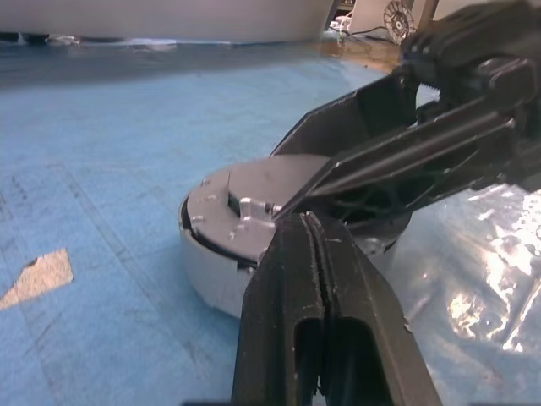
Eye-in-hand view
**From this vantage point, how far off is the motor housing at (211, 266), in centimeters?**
About 11.8 cm.

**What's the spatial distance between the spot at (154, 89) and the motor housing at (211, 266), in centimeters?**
About 32.9 cm.

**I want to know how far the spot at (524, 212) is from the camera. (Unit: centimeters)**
About 23.2 cm.

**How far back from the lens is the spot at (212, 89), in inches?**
About 16.1 in.

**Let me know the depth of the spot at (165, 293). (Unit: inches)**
About 5.6 in.

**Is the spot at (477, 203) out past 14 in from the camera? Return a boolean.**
False

